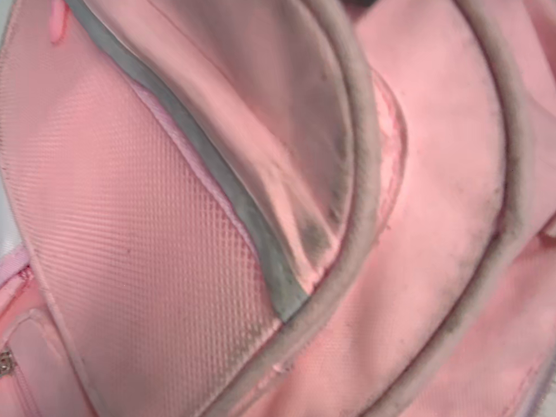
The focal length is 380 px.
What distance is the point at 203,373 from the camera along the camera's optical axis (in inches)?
3.91

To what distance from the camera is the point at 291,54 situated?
0.094 m

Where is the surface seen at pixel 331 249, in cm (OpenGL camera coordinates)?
(1.1, -0.9, -8.8)

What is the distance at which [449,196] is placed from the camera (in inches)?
4.19

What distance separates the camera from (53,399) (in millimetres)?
143

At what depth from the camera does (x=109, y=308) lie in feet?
0.418

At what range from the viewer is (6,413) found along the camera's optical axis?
0.498ft

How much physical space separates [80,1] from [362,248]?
0.148 meters

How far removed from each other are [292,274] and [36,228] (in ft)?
0.425

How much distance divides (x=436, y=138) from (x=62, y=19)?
0.158 meters

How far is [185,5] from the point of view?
11.7 centimetres

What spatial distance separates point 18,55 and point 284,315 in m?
0.186

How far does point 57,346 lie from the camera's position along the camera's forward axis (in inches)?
5.85

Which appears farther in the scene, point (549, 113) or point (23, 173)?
point (23, 173)

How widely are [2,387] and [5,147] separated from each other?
114 millimetres

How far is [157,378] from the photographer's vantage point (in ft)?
0.359

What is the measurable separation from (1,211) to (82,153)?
0.071 m

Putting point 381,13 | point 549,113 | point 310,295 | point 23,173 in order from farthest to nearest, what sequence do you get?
point 23,173, point 549,113, point 381,13, point 310,295

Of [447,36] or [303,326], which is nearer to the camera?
[303,326]

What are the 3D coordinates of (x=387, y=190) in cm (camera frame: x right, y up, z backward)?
(2.6, 0.4, -10.2)

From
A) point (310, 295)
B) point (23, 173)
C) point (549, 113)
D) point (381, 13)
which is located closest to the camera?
point (310, 295)

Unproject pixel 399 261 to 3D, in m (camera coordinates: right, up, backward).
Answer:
(0.030, -0.014, -0.104)
